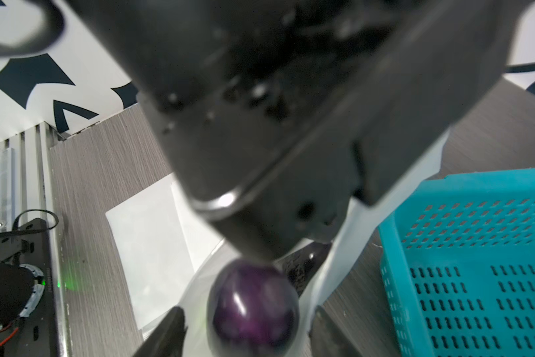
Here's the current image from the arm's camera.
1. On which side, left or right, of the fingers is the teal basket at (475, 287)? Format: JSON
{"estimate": "right"}
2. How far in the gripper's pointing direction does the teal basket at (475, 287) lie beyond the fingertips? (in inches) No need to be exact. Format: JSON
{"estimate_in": 4}
